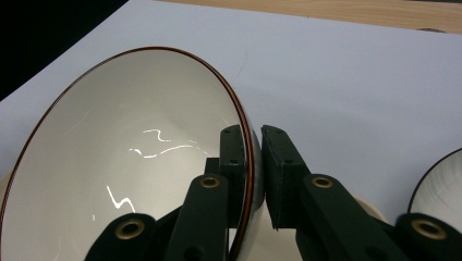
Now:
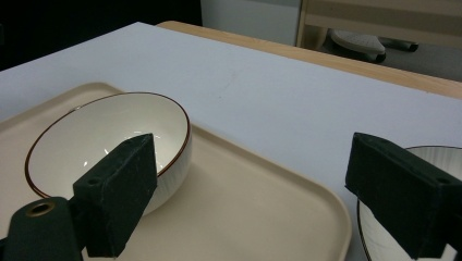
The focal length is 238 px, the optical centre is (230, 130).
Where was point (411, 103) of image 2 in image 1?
out of view
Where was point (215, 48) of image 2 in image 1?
[220, 18]
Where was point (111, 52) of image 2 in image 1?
[112, 45]
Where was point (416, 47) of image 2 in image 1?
out of view
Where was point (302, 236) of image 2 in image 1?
out of view
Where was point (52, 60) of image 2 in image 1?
[58, 66]
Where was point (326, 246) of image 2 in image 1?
out of view
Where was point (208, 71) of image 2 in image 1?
[216, 53]
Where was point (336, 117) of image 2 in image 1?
[372, 98]
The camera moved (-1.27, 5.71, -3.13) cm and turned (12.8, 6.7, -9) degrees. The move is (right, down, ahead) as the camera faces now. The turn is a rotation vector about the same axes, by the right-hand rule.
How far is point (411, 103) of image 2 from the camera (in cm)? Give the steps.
Same point in image 1: out of view, so can't triangulate
Depth ≈ 29.5 cm
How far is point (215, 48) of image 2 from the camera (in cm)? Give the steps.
Same point in image 1: (220, 18)
Lens distortion: small
Without the rotation = (220, 18) rotated by (-12.8, -6.7, 9) degrees = (206, 75)
Parallax in y = 75 − 48 = 27 px
Pixels from centre = 75 − 130 = -55 px
Depth = (focal length × move down − pixels from centre × move ahead) ÷ parallax = (238 × 5.71 − (-55) × (-3.13)) ÷ 27 = (1358.98 − 172.15) ÷ 27 = 1186.83 ÷ 27 = 44.0 cm
